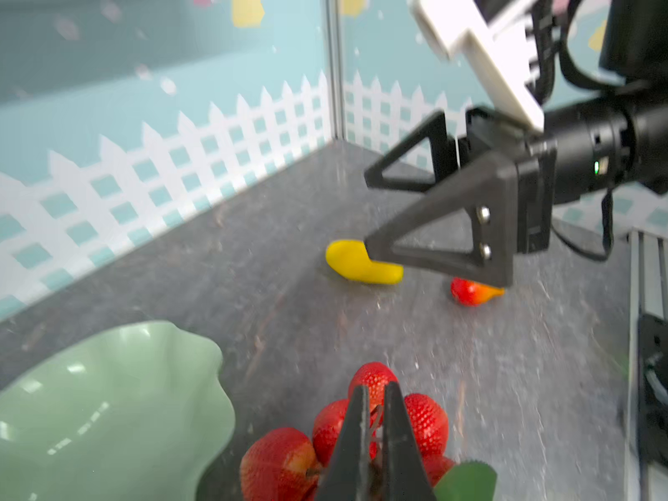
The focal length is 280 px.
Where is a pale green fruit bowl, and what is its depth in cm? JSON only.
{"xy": [112, 423], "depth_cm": 29.0}
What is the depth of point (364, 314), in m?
0.399
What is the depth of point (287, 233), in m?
0.513
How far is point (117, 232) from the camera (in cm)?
48.7
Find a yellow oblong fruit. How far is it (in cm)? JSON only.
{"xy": [346, 253], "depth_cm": 41.5}
